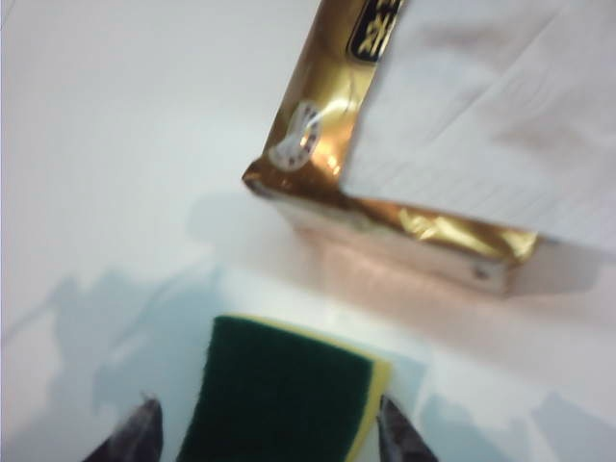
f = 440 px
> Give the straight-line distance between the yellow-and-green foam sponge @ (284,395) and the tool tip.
0.067 m
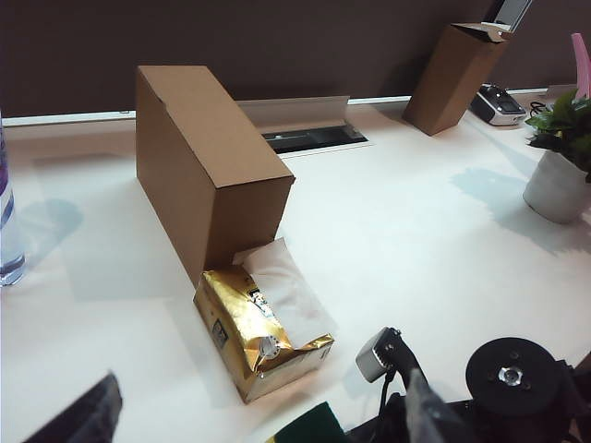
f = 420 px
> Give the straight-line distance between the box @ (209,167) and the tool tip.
0.342 m
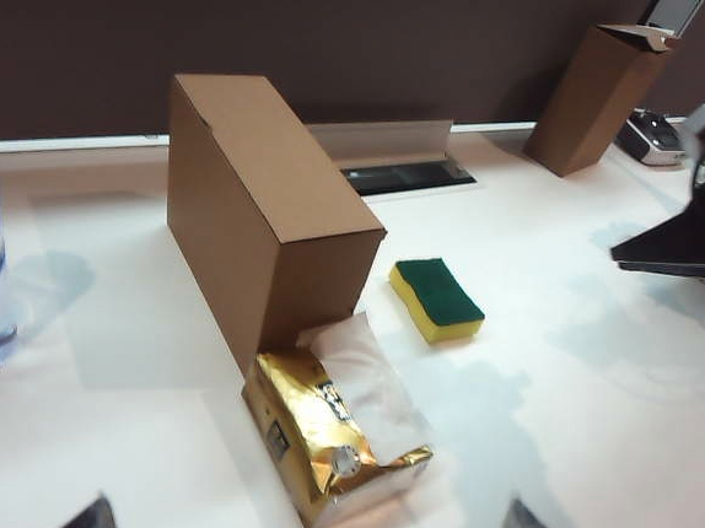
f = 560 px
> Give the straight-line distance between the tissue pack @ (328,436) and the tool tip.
0.326 m
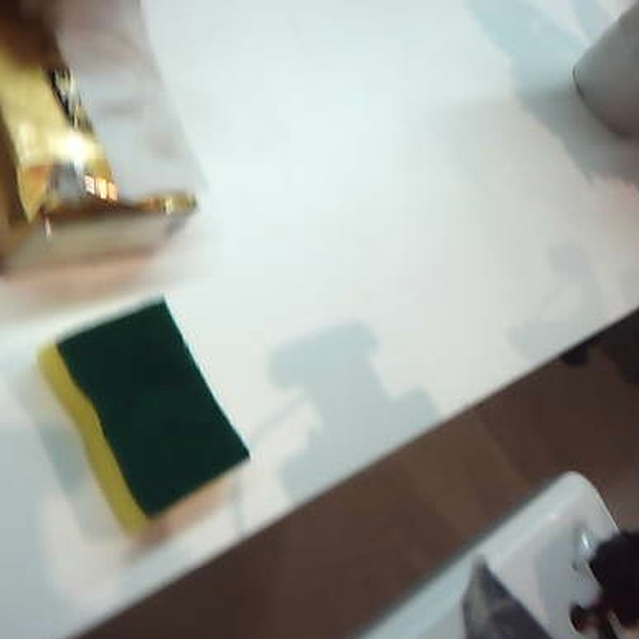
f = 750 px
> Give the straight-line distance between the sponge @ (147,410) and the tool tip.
0.289 m
